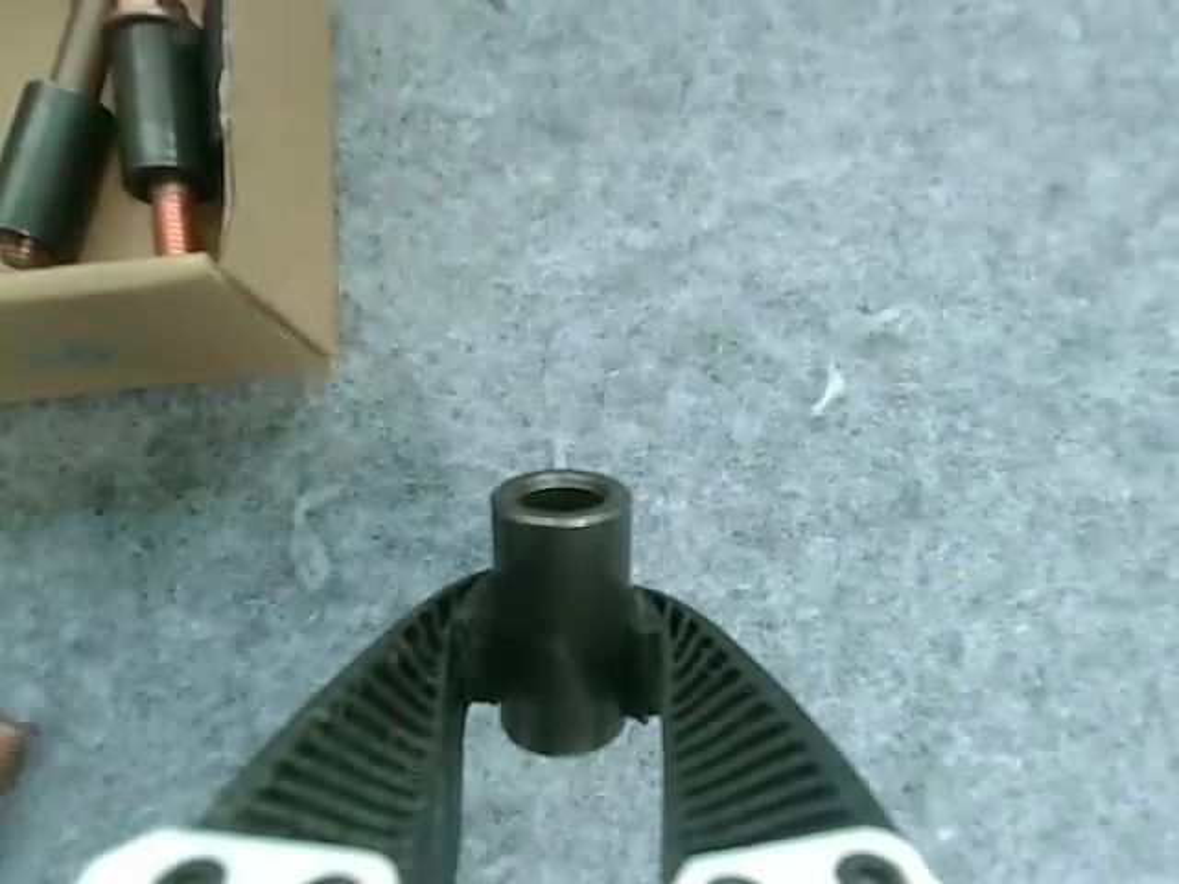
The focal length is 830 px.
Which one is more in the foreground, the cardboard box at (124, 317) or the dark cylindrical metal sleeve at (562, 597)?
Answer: That would be the dark cylindrical metal sleeve.
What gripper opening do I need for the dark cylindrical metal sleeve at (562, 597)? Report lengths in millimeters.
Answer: 19 millimeters or so.
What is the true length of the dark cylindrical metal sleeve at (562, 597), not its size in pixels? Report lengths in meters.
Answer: It's 0.038 meters long.
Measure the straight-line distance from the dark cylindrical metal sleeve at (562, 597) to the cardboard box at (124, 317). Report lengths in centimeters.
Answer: Just about 9.3 centimeters.
